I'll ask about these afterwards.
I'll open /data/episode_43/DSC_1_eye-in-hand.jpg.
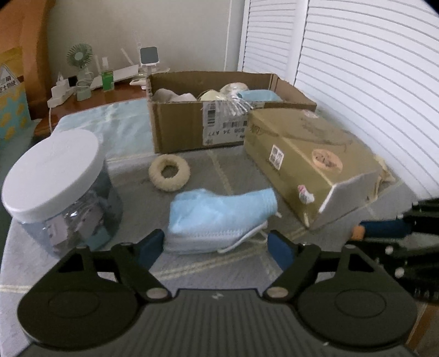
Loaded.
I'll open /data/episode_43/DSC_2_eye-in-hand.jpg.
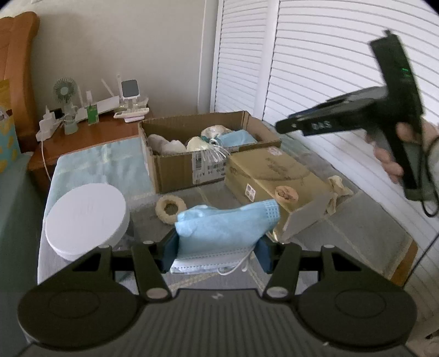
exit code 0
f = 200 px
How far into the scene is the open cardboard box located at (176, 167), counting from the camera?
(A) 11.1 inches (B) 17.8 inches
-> A
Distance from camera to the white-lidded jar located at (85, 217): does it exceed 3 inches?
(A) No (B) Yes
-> B
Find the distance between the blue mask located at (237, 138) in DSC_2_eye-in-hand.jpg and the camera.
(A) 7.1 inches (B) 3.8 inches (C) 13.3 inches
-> C
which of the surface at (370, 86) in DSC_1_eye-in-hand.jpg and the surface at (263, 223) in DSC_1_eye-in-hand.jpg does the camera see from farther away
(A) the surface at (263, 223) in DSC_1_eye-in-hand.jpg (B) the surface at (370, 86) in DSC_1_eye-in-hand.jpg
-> B
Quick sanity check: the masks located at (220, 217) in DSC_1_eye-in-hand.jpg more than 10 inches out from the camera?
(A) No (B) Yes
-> A
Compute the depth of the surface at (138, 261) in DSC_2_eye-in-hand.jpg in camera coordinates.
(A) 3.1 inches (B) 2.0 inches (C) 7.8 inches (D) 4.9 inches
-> A
